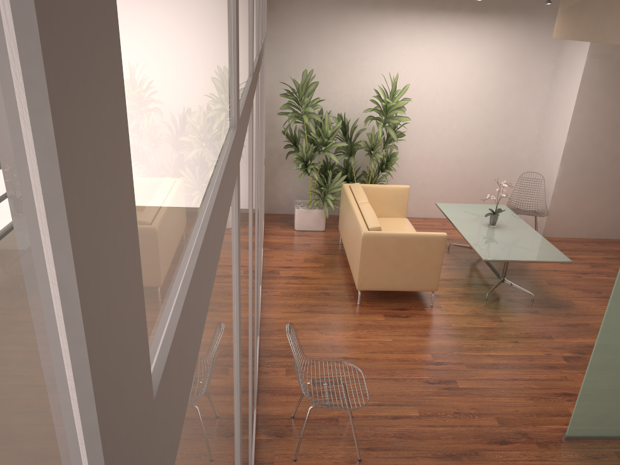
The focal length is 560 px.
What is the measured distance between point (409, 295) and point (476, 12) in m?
4.00

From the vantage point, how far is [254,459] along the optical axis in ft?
11.4

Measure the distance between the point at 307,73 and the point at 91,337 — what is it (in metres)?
7.26

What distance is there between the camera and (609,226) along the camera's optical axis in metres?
8.03

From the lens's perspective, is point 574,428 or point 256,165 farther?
point 574,428

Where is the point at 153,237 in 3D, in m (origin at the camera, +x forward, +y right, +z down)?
(0.38, -0.11, 0.00)

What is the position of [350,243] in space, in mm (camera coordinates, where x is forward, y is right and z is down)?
(6255, 455, 123)

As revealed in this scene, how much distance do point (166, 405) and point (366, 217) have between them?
5.55 metres

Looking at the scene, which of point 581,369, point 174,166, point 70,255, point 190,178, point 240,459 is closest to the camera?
point 70,255

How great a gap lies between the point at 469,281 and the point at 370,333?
1.81 meters

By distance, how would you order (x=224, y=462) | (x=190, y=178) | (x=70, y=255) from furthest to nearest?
1. (x=224, y=462)
2. (x=190, y=178)
3. (x=70, y=255)

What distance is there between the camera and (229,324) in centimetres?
115

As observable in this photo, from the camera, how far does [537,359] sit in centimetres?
498

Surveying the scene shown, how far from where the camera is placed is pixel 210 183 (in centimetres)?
74

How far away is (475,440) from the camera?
12.9ft

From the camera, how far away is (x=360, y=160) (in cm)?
821

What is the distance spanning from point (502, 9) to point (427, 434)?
592cm

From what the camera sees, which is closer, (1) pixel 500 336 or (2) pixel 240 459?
(2) pixel 240 459

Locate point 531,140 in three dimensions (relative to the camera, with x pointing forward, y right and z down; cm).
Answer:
(826, 319, -131)

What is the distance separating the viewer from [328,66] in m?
7.73

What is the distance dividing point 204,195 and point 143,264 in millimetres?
338

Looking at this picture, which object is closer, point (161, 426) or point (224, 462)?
point (161, 426)

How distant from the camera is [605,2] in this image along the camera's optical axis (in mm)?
3869
